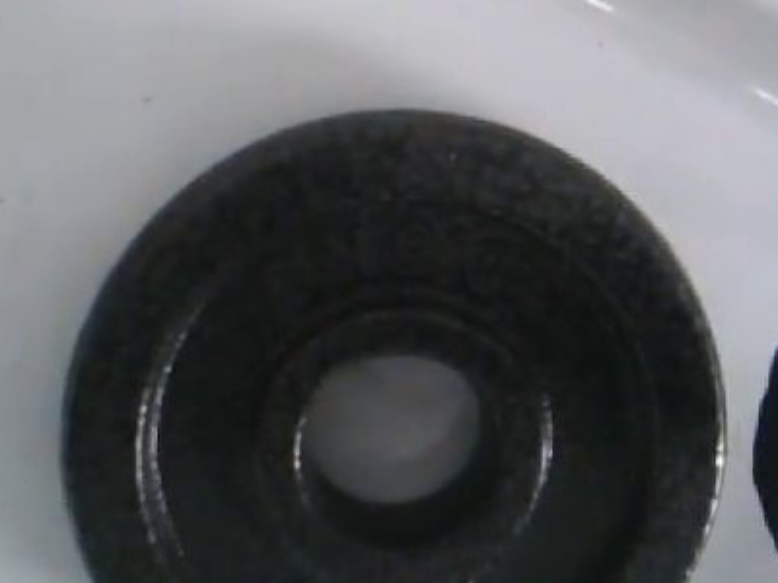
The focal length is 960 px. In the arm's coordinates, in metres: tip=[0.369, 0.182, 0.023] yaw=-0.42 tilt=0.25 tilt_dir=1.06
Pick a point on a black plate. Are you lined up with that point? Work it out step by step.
Black plate: at (395, 407)
Where the gripper would land: (364, 368)
Offset right in the picture ≈ 0.006 m
Offset up in the picture ≈ -0.005 m
Picture right, in the arm's axes = (cos(yaw), sin(yaw)) = (cos(-0.42), sin(-0.42)) = (0.913, -0.408)
Picture up, in the arm's axes = (-sin(yaw), cos(yaw)) = (0.408, 0.913)
Move = offset right · picture right + offset up · picture up = 0.006 · (0.913, -0.408) + (-0.005) · (0.408, 0.913) = (0.003, -0.007) m
Goal = tip + move = (0.369, 0.182) + (0.003, -0.007) = (0.372, 0.175) m
Length of the move = √(0.003² + (-0.007)²) = 0.008 m
Lined up (within 0.02 m)? 0.008 < 0.02, so yes
